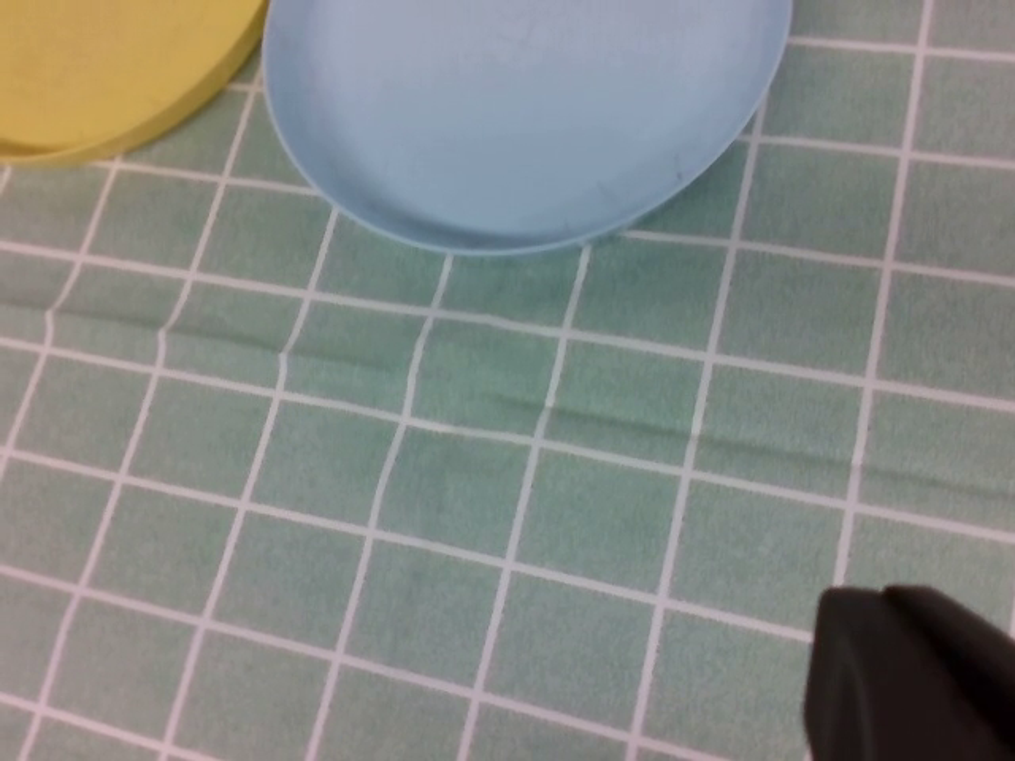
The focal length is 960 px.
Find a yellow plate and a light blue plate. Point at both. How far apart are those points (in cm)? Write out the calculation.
Yellow plate: at (100, 75), depth: about 40.3 cm
Light blue plate: at (463, 126), depth: about 36.1 cm
Offset across the image: about 15.6 cm
Depth offset = 40.3 - 36.1 = 4.2 cm
Distance = sqrt(offset across the image^2 + depth offset^2) = sqrt(15.6^2 + 4.2^2) = 16.2 cm
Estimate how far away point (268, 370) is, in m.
0.35
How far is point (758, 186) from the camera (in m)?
0.33
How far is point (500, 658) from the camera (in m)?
0.30
